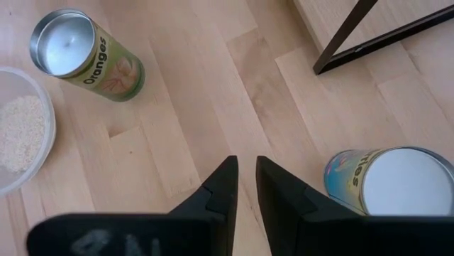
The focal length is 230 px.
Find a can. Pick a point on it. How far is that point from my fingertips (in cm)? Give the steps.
Where the fingertips would meet: pixel (250, 167), depth ~ 10.9 cm
Can: pixel (78, 54), depth ~ 21.2 cm
Ahead = object depth - fingertip depth = 21.2 - 10.9 = 10.3 cm
Right of the fingertips ~ -15.0 cm
Down from the fingertips ~ -8.7 cm
Distance = sqrt(ahead**2 + right**2 + down**2) = sqrt(10.3**2 + (-15.0)**2 + (-8.7)**2) = 20.2 cm
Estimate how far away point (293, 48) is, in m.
0.284
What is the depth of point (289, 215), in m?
0.064
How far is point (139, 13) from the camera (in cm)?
31.9
